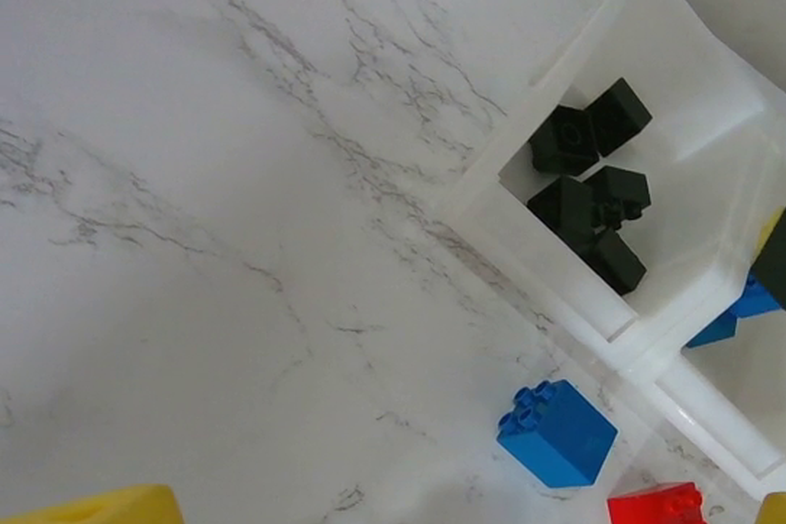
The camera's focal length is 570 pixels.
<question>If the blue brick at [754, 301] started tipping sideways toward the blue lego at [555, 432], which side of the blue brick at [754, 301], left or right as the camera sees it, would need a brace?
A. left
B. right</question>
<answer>A</answer>
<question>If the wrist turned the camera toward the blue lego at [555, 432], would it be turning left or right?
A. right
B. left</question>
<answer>A</answer>
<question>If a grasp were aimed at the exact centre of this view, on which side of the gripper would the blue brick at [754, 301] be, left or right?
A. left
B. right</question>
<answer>B</answer>
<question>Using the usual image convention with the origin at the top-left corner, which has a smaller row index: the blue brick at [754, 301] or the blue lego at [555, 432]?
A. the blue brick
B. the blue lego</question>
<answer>A</answer>
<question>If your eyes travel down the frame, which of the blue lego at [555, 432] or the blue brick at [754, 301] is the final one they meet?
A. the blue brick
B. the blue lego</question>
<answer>B</answer>
